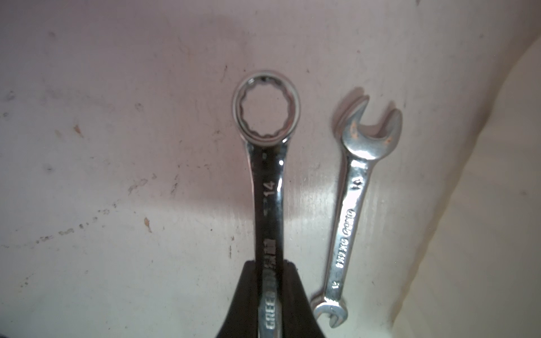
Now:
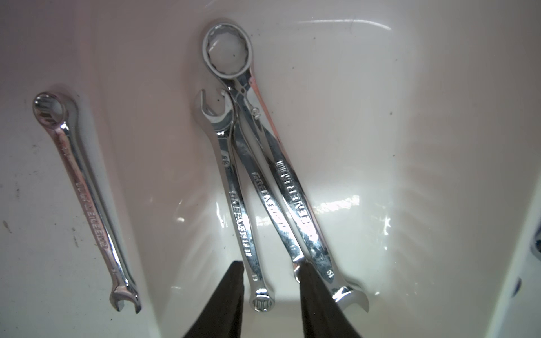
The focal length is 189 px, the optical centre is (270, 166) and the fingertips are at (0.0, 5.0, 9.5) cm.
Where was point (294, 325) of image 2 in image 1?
out of view
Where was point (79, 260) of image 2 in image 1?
[227, 271]
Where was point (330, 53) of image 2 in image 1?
out of view
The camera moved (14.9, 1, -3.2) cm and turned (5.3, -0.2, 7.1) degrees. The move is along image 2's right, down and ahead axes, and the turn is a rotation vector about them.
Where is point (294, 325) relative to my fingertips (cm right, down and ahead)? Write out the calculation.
Match in image 1: out of view, so can't triangulate
Estimated depth ~ 16.1 cm
Right of the camera ~ 2.0 cm
Down from the camera ~ 12.7 cm
Offset = (right, down, depth) - fingertips = (2.0, 12.7, 16.1) - (0.0, 5.0, 9.5) = (2.0, 7.7, 6.6) cm
Would the fingertips close on that exact spot? no
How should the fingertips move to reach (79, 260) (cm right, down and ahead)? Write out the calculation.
Match in image 1: (227, 271)
Lens distortion: small
Corrected for the turn = (227, 271) rotated by (-5.3, 0.2, -7.1) degrees = (240, 300)
Parallax in x = 240 - 79 = 161 px
Pixels from centre = 240 - 270 = -30 px
Depth = (focal length * move right - pixels from centre * move ahead) / parallax = (189 * 14.9 - (-30) * (-3.2)) / 161 = (2816.1 - 96) / 161 = 2720.1 / 161 = 16.9 cm
Right of the camera ~ -17.1 cm
Down from the camera ~ 7.9 cm
Offset = (right, down, depth) - fingertips = (-17.1, 7.9, 16.9) - (0.0, 5.0, 9.5) = (-17.1, 2.9, 7.4) cm
Would the fingertips close on that exact spot? no
